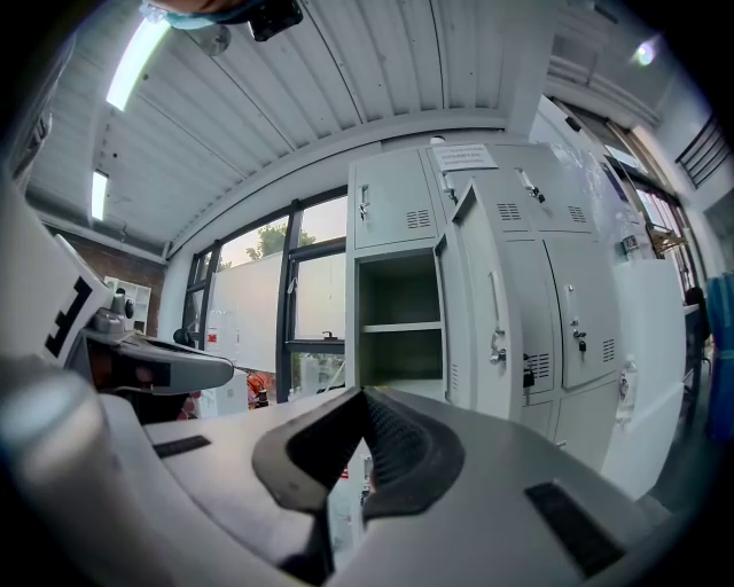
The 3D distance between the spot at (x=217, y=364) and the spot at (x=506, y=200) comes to seventy-five centimetres.
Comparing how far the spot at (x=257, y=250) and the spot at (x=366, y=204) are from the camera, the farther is the spot at (x=257, y=250).
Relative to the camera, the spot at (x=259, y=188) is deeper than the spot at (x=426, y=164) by one hundred five centimetres.
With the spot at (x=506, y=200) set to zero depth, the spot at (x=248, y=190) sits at one hundred sixteen centimetres.
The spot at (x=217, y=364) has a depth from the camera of thirteen centimetres.
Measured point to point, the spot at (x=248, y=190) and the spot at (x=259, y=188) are sixteen centimetres apart.
